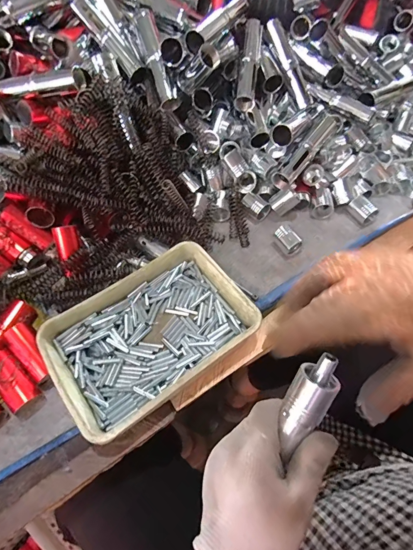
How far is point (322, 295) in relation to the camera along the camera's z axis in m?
0.23

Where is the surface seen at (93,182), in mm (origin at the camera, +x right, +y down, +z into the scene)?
(-137, -112, 401)

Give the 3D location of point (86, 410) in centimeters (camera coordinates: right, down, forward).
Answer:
(-11.1, 12.4, 30.8)

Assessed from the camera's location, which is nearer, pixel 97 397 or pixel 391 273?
pixel 391 273

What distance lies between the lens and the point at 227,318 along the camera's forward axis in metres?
0.38

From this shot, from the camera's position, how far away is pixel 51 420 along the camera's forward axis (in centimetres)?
33.1

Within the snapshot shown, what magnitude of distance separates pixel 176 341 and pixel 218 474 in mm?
148

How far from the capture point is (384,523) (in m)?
0.23

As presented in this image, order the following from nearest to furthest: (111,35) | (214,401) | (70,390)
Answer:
1. (70,390)
2. (111,35)
3. (214,401)

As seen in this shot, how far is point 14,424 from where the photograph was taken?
0.33 meters

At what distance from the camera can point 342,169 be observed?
462 mm

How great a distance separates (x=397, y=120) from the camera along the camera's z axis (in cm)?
52.1

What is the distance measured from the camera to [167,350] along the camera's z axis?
1.187 ft

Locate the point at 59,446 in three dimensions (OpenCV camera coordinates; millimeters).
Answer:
(-140, 164, 319)

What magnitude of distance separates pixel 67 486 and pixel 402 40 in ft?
2.62

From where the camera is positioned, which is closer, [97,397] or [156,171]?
[97,397]

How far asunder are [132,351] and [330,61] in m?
0.49

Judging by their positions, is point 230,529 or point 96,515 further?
point 96,515

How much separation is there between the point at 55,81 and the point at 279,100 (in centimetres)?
32.3

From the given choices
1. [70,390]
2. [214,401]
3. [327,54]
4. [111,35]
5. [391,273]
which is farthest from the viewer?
[214,401]

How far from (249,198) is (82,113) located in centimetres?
23.3

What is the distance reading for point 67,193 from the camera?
15.13 inches

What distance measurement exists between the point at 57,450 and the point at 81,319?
127mm
